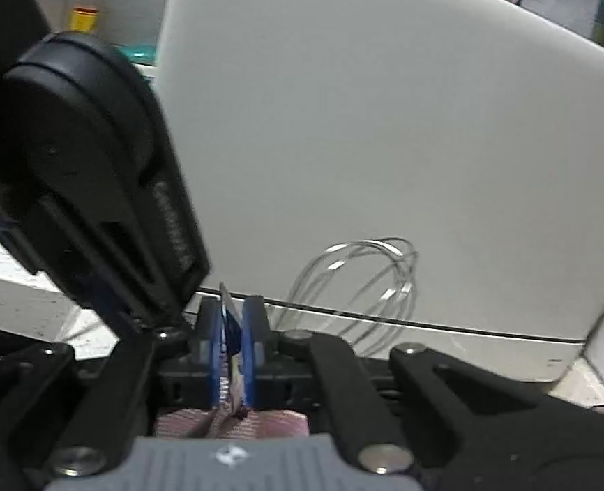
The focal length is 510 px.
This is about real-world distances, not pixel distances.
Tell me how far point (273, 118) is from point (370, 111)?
0.173 feet

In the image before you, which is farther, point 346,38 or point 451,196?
point 451,196

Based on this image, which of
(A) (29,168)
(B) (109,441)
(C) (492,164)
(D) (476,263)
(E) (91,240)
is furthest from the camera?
(D) (476,263)

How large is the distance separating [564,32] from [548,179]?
9.5 cm

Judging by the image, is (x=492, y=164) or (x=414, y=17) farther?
(x=492, y=164)

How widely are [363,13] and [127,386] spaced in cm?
22.9

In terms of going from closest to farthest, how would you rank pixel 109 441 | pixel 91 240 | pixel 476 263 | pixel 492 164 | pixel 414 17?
pixel 109 441 → pixel 91 240 → pixel 414 17 → pixel 492 164 → pixel 476 263

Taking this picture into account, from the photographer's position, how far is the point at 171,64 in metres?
0.25

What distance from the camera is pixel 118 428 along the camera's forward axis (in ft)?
0.21

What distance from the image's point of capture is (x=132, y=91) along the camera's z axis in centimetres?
10.8

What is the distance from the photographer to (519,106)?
284 mm

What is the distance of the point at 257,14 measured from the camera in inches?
9.48

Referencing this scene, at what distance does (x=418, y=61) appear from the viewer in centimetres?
26.3

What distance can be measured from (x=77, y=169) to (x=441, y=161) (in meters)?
0.23

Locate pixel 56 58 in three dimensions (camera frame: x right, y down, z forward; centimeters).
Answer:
(-5.3, -4.0, 9.9)

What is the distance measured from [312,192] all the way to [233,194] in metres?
0.04

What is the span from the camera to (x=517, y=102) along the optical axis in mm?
283

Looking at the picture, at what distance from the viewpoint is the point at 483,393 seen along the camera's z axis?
0.08 metres

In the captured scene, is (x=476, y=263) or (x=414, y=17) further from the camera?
(x=476, y=263)

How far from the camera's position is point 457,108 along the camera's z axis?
0.919ft

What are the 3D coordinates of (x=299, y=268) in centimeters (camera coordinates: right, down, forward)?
(-0.1, 1.4, 31.9)

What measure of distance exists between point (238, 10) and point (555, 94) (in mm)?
195

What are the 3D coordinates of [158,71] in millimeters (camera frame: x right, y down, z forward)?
(-73, -89, 251)
